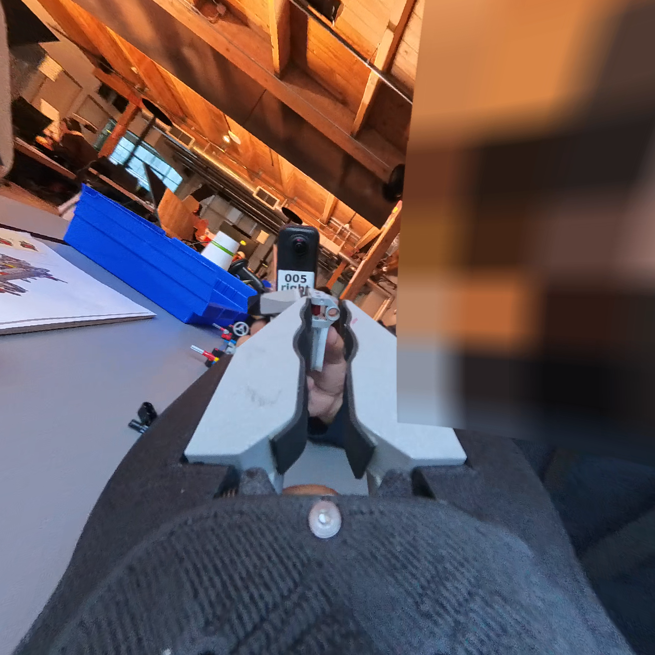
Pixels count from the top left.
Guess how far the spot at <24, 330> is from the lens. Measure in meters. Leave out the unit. 0.206
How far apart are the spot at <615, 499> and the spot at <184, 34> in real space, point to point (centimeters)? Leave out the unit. 572.5
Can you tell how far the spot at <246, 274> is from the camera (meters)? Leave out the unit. 0.984
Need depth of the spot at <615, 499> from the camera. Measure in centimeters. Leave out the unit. 19.6
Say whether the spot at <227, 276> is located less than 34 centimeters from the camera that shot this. No
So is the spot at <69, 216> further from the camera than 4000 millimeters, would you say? No
